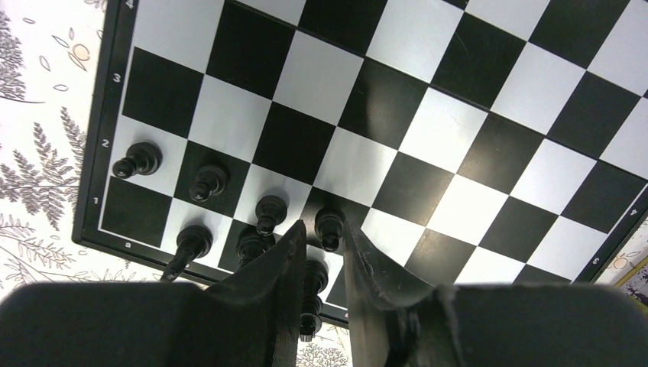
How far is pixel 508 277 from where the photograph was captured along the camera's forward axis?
0.603 ft

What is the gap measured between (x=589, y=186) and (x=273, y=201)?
0.160m

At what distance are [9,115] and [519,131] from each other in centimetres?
25.2

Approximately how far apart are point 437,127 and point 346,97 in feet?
0.147

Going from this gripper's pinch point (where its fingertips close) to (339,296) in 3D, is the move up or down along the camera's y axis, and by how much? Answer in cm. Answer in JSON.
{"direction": "down", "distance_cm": 4.3}

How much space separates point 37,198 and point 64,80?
0.070 m

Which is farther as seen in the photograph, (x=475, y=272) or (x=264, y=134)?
(x=475, y=272)

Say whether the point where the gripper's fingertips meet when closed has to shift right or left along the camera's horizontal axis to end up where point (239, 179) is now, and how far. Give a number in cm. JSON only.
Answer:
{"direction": "left", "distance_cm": 4.2}

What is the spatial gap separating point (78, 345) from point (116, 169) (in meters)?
0.127

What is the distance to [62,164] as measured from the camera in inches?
6.89

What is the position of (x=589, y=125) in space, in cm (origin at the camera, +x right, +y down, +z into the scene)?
(12.4, -3.0, 15.5)

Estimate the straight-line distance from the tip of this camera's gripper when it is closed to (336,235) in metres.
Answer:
0.013

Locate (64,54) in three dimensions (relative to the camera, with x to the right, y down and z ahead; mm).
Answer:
(-126, -63, 156)

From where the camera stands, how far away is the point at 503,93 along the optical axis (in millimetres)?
149

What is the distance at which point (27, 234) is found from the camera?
0.189 m

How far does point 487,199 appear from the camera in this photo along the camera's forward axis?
167 millimetres

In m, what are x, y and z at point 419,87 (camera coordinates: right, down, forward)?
(0.042, -0.045, 0.148)

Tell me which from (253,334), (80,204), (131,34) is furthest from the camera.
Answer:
(80,204)

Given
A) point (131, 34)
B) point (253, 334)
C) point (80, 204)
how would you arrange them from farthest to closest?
point (80, 204)
point (131, 34)
point (253, 334)

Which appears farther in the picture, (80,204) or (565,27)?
(80,204)

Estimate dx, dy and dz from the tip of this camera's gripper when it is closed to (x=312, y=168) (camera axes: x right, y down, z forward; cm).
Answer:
(-0.6, -2.7, 1.1)

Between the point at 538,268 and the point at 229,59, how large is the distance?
0.193 meters

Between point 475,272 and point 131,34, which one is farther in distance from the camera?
point 475,272

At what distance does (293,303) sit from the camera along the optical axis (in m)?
0.097

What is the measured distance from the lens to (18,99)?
16.3 cm

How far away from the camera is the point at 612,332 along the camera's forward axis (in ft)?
0.101

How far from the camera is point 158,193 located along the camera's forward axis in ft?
0.537
